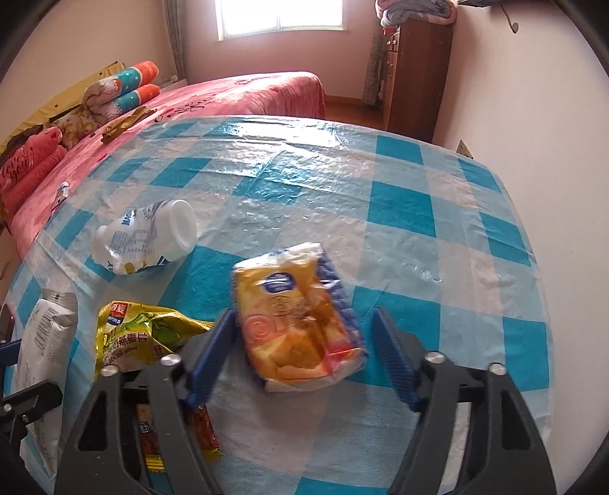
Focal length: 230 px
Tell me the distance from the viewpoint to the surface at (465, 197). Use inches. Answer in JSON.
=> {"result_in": 7.7}
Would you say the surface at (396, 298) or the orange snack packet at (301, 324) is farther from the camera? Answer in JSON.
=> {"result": "surface at (396, 298)"}
